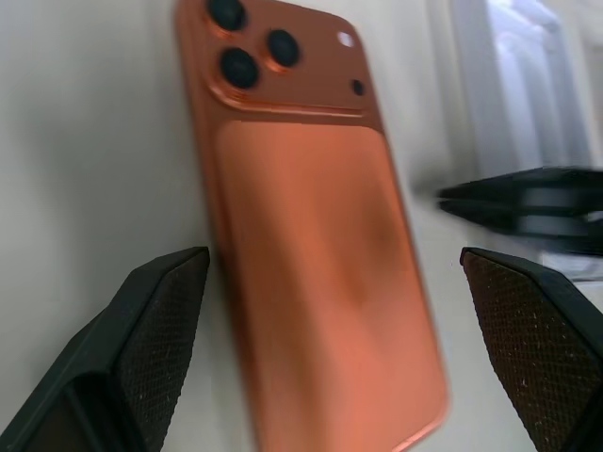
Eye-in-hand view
Is point column 477, row 132 nearer the camera than point column 531, row 239, or is it the reverse? Reply in plain English.
=> Looks like point column 531, row 239.
Is point column 384, row 196 nearer the camera than point column 138, row 142, or is it the reverse? Reply in plain English.
=> Looks like point column 138, row 142.
Could you estimate how far point column 162, row 217 is from the camera? Reply in plain English.
=> The camera is 0.10 m from point column 162, row 217.
